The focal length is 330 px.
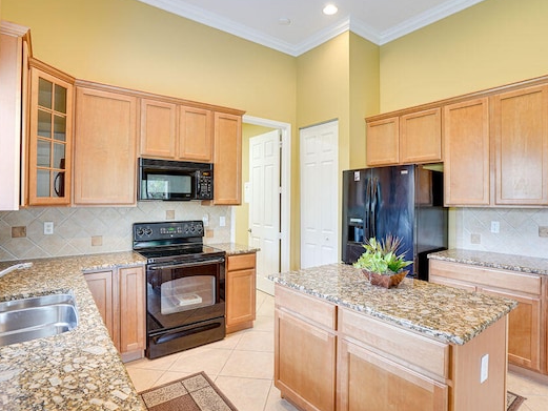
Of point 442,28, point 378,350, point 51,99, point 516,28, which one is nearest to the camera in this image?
point 378,350

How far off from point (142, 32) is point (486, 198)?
372 centimetres

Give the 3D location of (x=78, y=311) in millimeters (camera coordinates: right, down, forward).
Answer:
(-920, 500, 1586)

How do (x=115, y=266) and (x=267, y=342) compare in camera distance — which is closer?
(x=115, y=266)

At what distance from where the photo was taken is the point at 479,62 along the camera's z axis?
10.7ft

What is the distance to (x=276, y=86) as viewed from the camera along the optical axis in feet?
14.1

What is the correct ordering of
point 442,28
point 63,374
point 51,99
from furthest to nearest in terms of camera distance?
point 442,28
point 51,99
point 63,374

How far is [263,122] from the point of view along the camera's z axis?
13.9 ft

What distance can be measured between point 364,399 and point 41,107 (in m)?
2.80

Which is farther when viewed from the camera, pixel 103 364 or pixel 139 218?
pixel 139 218

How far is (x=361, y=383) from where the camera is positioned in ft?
5.36

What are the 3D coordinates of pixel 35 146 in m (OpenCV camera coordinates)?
(-1.68, -0.42, 2.36)

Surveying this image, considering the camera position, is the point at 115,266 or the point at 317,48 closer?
the point at 115,266

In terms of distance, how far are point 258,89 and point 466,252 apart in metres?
3.04

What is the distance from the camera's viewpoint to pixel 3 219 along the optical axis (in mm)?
2709

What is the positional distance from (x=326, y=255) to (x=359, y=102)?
190 centimetres

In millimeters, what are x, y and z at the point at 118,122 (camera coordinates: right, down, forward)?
(-1370, -735, 2927)

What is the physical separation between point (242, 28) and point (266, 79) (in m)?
0.64

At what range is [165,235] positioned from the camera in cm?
341

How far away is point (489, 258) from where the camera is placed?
2856mm

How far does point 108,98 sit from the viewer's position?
9.45 ft

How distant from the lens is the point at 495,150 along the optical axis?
9.24 ft

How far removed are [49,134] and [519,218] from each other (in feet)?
13.3
